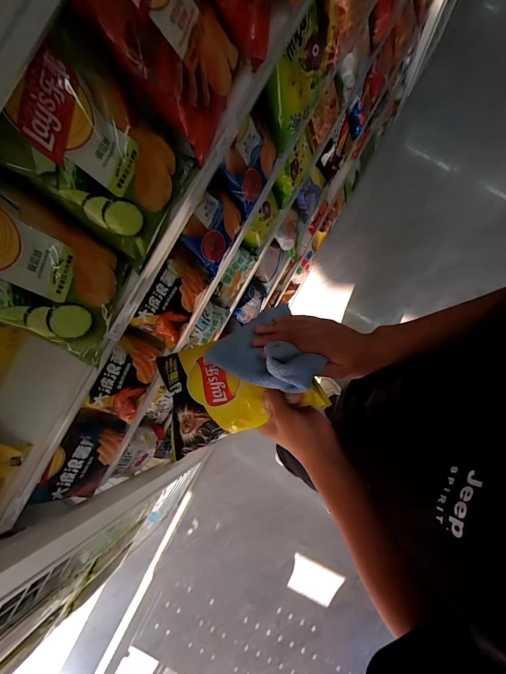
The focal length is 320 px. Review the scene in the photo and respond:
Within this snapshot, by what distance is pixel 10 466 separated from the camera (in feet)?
1.30

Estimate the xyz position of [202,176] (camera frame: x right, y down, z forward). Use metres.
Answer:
(-0.063, -0.208, 0.471)

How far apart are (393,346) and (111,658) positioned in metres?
1.94

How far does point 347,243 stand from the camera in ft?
5.26

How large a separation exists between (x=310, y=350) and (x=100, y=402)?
0.36m

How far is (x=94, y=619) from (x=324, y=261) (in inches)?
79.43

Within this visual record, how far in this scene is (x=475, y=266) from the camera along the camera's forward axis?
1.38 m

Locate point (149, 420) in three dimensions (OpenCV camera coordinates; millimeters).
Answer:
(-252, 219, 796)

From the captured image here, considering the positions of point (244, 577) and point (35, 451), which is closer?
point (35, 451)

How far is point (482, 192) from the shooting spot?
6.309ft

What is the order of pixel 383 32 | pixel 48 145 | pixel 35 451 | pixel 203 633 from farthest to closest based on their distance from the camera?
pixel 203 633
pixel 383 32
pixel 35 451
pixel 48 145

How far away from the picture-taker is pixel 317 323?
1.471 ft

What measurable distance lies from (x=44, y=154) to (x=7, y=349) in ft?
0.76

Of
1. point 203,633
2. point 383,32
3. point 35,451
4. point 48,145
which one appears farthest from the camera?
point 203,633

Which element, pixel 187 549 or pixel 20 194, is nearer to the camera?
pixel 20 194

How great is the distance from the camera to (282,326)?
44.1cm

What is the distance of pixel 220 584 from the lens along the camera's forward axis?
1.34 meters

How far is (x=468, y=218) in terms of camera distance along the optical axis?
1898 mm

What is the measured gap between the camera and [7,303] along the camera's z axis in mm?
330

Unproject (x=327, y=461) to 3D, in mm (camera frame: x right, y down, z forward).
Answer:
(98, 165, 383)

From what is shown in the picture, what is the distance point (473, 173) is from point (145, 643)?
3050 millimetres

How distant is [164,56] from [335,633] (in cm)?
193.5

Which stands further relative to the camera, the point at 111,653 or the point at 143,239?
the point at 111,653
